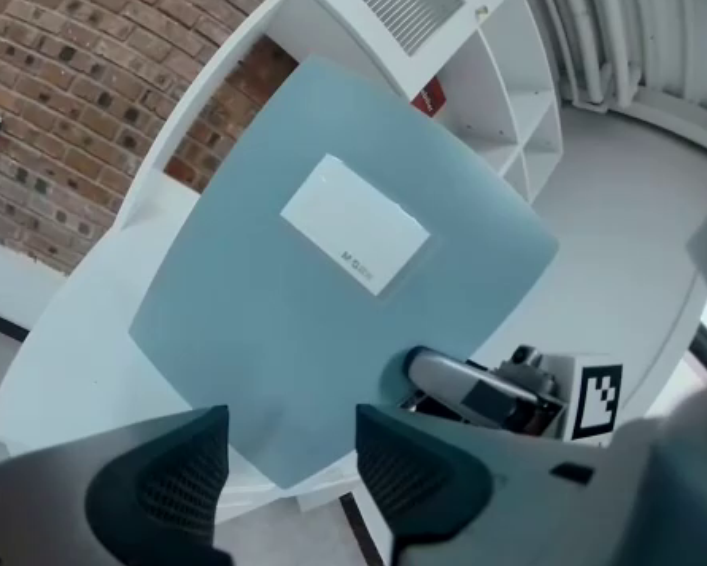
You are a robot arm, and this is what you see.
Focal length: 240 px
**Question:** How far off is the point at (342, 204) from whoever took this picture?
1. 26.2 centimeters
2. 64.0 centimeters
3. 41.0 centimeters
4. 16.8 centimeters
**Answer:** 4. 16.8 centimeters

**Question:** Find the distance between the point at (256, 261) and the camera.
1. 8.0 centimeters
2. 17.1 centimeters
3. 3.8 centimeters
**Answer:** 2. 17.1 centimeters

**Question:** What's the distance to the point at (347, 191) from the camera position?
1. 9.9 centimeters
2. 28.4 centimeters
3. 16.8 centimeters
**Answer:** 3. 16.8 centimeters

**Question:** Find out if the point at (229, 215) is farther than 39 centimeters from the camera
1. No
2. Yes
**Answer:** 1. No

